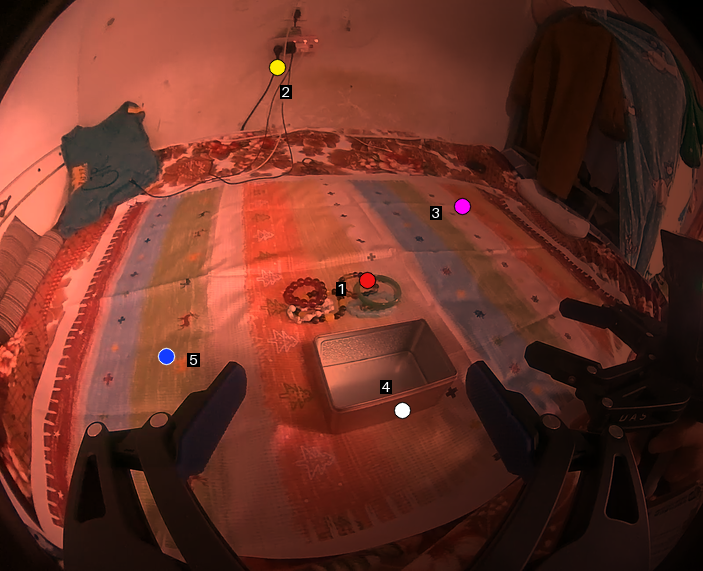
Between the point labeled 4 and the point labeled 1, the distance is 24.2 centimetres.
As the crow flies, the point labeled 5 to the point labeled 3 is 85.5 centimetres.
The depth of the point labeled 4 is 27.7 centimetres.
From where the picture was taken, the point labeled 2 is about 73.6 centimetres away.
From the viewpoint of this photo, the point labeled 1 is 46.4 centimetres away.
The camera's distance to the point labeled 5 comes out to 29.1 centimetres.
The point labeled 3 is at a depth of 79.0 centimetres.
